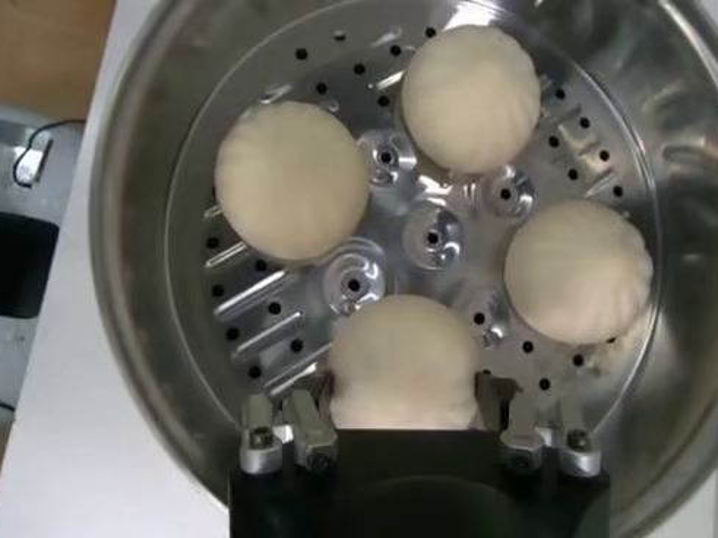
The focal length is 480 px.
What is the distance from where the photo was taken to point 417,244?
0.882 ft

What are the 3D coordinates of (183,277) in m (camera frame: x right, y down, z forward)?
(-0.094, 0.004, 0.261)

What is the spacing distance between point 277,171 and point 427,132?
0.258 ft

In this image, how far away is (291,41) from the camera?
0.837 ft

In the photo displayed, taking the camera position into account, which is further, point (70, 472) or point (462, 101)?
point (70, 472)

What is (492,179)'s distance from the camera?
26.0 centimetres

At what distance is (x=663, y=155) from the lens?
0.24 meters

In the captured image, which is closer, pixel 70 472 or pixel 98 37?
pixel 70 472

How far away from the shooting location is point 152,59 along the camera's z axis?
0.23 m

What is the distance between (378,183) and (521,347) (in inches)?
4.77

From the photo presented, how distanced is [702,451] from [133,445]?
1.232 ft

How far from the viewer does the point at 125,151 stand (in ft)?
0.79

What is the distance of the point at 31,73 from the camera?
1158mm

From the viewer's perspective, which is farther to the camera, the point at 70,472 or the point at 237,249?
the point at 70,472

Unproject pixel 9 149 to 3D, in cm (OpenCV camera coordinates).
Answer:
(-64.9, -22.1, 91.5)

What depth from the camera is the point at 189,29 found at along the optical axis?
217mm

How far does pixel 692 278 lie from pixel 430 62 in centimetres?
17.0
